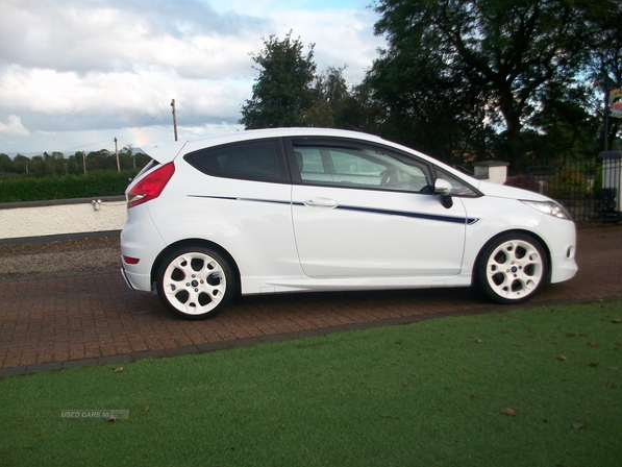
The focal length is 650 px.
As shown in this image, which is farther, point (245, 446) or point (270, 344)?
point (270, 344)

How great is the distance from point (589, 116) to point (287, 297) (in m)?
30.0

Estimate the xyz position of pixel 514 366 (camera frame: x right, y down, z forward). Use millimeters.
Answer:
(1366, 893, 4401)

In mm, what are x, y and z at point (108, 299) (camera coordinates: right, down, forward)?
(-2251, 737, 7295)

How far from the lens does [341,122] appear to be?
4072 centimetres

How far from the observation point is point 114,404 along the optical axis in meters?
3.98

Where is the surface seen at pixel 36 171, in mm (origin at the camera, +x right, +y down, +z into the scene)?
(-14344, -3245, 34293)

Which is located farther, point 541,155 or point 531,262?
point 541,155

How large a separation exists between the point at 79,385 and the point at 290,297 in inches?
117

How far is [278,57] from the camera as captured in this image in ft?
137

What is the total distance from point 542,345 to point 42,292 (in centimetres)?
588

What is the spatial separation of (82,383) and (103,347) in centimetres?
91

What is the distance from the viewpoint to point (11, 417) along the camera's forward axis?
3.86 m

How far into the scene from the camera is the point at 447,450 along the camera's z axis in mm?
3228

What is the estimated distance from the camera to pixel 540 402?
3770mm

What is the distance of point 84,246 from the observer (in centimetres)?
1307

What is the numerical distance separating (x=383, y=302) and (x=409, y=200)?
1131 millimetres

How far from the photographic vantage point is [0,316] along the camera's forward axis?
6.71m

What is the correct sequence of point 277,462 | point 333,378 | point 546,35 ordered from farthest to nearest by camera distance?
point 546,35, point 333,378, point 277,462

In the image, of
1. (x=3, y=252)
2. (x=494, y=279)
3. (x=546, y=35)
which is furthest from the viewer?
(x=546, y=35)

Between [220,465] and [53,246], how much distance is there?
37.1ft

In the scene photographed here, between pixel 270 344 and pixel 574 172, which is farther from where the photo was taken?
pixel 574 172

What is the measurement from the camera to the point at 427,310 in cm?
623
